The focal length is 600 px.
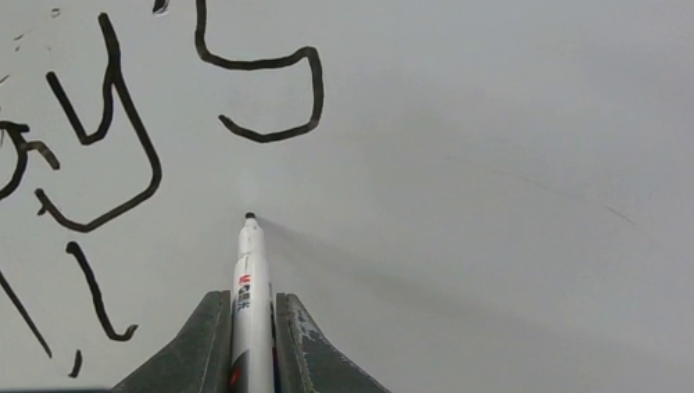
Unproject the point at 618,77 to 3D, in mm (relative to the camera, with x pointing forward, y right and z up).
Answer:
(187, 78, 35)

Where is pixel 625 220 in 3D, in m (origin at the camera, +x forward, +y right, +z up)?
(0.203, 0.087, -0.008)

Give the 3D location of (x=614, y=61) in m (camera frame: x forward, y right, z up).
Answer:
(0.185, 0.076, 0.039)

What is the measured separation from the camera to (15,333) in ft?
0.596

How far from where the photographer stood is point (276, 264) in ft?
0.618

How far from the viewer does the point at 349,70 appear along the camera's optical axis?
17.3cm

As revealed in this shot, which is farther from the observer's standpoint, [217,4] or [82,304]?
[82,304]

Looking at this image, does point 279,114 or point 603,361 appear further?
point 603,361

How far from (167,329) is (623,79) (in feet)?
0.519

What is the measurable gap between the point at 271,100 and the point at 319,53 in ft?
0.062

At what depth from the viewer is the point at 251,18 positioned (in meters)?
0.164

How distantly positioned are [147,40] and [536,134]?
116mm

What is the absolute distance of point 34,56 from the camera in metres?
0.157

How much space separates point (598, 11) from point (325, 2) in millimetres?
77

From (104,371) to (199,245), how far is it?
5.6 cm

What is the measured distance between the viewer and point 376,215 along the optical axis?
18.9 cm

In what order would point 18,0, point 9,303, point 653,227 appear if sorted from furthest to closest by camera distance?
1. point 653,227
2. point 9,303
3. point 18,0

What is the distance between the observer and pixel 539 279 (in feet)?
0.674

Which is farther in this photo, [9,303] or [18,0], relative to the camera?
[9,303]

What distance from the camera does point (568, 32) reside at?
0.590ft

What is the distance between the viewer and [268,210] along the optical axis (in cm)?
18.2

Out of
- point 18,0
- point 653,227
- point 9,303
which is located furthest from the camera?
point 653,227

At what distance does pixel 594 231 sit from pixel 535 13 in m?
0.072
